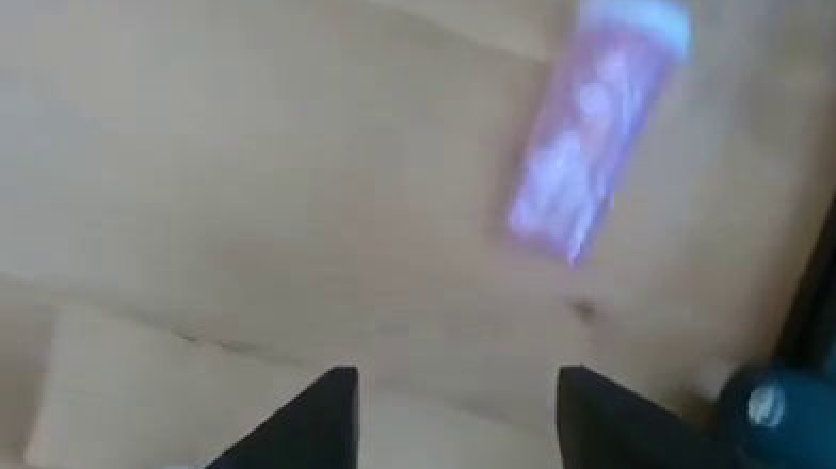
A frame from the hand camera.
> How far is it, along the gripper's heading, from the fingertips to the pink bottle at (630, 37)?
approximately 0.087 m
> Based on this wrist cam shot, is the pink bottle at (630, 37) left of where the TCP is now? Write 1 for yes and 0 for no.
0
